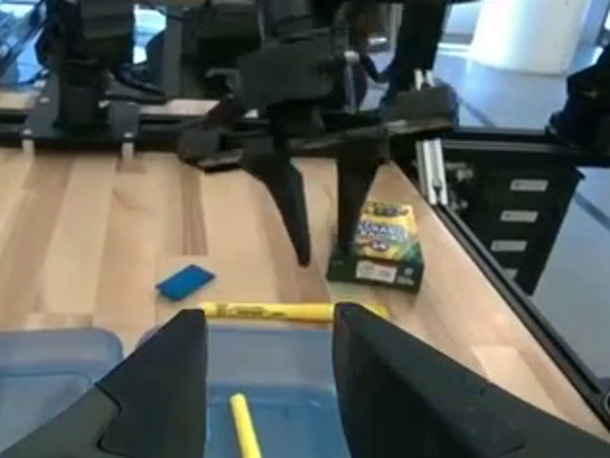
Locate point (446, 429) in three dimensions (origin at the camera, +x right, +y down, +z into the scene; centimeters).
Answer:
(1.5, 2.1, 6.9)

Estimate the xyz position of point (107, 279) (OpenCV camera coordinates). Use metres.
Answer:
(-0.153, 0.039, 0.467)

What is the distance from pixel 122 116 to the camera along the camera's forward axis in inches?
27.30

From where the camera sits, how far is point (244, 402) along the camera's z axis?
14.42 inches

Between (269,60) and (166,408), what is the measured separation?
0.315 meters

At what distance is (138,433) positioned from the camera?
6.1 cm

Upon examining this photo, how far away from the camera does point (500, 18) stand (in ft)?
14.794

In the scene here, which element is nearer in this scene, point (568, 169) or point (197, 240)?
point (197, 240)

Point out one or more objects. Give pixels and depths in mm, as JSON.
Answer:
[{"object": "small blue eraser", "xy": [188, 281], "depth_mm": 477}]

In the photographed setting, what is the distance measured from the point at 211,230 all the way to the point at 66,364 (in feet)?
0.724

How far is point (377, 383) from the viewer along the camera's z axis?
86 mm

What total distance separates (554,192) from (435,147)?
219 millimetres

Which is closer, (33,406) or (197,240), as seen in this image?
(33,406)

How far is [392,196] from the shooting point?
0.673 metres

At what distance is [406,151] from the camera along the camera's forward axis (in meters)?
0.733

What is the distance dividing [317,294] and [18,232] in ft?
0.844

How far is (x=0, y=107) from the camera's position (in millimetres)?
722

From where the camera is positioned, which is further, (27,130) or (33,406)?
(27,130)
